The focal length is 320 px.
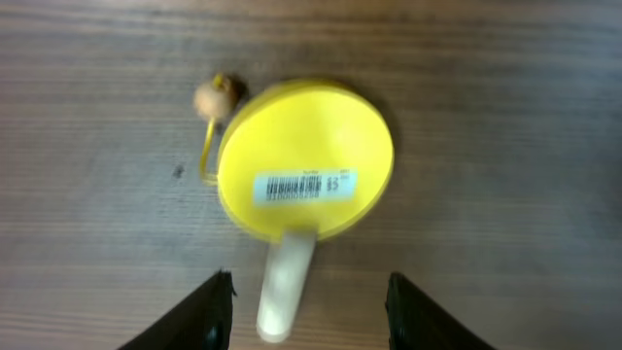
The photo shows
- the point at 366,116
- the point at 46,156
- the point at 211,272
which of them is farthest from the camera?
the point at 211,272

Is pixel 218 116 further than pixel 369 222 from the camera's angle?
No

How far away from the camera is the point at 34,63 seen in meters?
0.092

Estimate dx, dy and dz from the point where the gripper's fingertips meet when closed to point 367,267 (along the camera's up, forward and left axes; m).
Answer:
(-0.003, 0.031, -0.023)

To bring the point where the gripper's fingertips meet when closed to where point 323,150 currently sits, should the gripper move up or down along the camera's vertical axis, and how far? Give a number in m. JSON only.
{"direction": "up", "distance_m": 0.041}

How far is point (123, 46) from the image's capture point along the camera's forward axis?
3.51 inches

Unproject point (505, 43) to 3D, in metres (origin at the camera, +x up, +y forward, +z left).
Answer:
(0.037, 0.087, -0.054)

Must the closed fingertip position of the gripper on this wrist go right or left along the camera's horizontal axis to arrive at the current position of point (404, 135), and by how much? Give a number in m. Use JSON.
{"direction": "right", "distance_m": 0.031}

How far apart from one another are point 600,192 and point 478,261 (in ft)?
0.154

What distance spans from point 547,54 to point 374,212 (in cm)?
7.0

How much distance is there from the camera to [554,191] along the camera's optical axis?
4.29 inches

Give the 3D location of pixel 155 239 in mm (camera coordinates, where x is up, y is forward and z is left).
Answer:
(-25, 122, 61)

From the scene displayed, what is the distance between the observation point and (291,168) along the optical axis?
3.46 inches

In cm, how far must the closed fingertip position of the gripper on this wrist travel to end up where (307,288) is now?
4.0

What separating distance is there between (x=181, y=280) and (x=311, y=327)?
2.42 inches

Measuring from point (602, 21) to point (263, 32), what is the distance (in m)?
0.091

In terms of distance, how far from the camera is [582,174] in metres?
0.106

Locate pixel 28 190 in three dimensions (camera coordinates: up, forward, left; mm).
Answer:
(-5, 112, 102)

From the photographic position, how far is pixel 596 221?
114 mm

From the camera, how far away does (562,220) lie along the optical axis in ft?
0.376

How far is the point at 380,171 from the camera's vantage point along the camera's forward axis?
0.095 meters

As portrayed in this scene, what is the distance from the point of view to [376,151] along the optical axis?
90 mm

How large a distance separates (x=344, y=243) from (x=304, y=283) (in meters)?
0.027

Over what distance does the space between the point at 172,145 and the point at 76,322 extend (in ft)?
0.362

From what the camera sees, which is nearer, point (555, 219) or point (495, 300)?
point (555, 219)

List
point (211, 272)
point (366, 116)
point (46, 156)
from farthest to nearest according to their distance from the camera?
point (211, 272), point (46, 156), point (366, 116)

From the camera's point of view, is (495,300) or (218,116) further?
(495,300)
